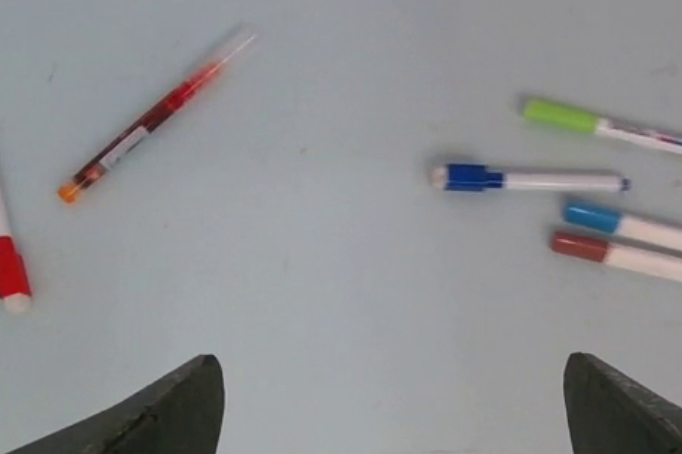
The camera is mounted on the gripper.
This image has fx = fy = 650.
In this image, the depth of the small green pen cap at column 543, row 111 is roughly 36.7 centimeters.
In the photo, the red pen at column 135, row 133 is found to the left of the gripper.
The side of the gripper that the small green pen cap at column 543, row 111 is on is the right.
